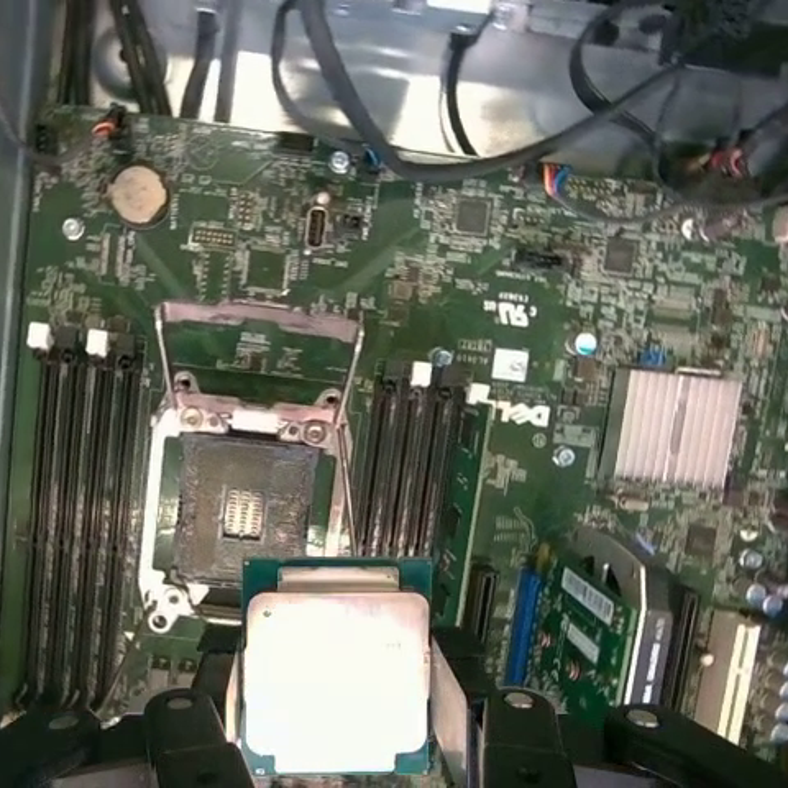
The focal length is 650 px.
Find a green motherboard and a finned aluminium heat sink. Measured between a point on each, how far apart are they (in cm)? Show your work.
Green motherboard: at (271, 265), depth: about 24.4 cm
Finned aluminium heat sink: at (672, 430), depth: about 24.4 cm
Offset in the image plane: about 16.4 cm
Depth offset = 24.4 - 24.4 = 0.0 cm
Straight-line distance = sqrt(offset in the image plane^2 + depth offset^2) = sqrt(16.4^2 + 0.0^2) = 16.4 cm
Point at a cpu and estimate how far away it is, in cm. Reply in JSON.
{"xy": [335, 680], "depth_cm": 14.4}
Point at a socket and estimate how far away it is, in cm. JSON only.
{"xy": [250, 514], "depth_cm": 24.9}
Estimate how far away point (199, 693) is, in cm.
10.9
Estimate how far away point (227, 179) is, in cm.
24.1
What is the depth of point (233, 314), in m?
0.19
